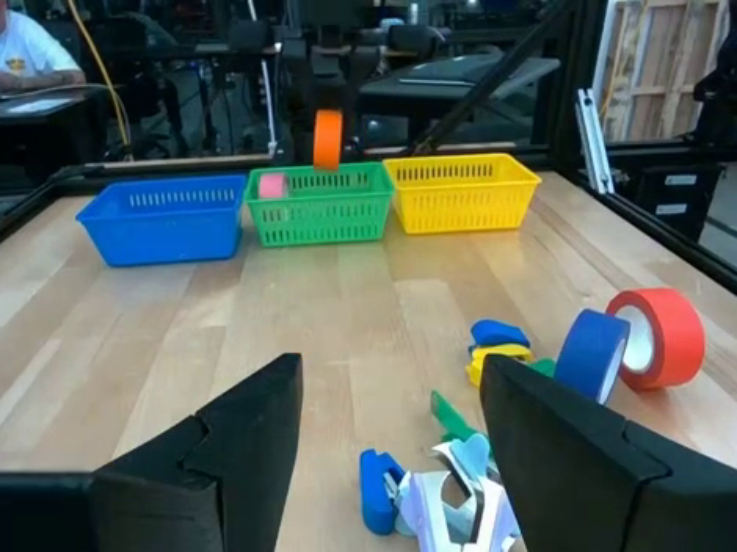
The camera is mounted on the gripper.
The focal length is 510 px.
**Question:** If the gripper moves to the left, does it get farther from the red tape roll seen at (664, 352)? Answer yes or no.
**Answer:** Yes.

**Question:** Would you say the yellow basket seen at (466, 193) is to the left of my fingertips? Answer yes or no.
**Answer:** No.

**Question:** In the image, does the gripper appear to the left of the green basket seen at (333, 209)? Answer yes or no.
**Answer:** No.

